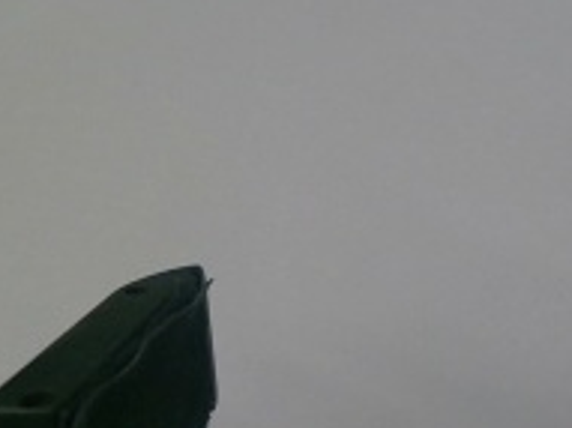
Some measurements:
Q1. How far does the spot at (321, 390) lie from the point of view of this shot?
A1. Roughly 6.4in from the viewpoint.

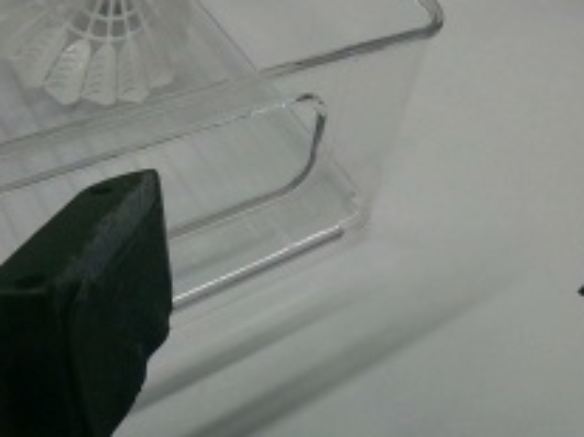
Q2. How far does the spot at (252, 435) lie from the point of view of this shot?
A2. Roughly 6.1in from the viewpoint.

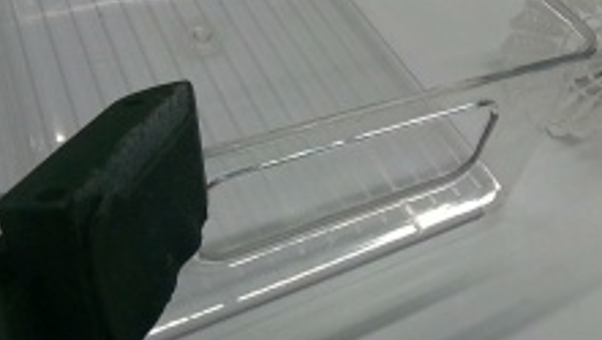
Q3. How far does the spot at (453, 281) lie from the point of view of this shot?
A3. Roughly 7.6in from the viewpoint.

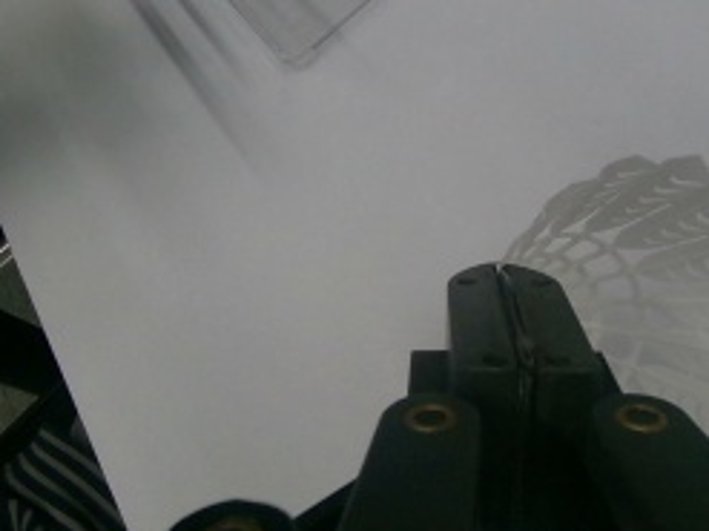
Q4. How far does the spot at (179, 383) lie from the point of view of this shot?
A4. Roughly 10.1in from the viewpoint.

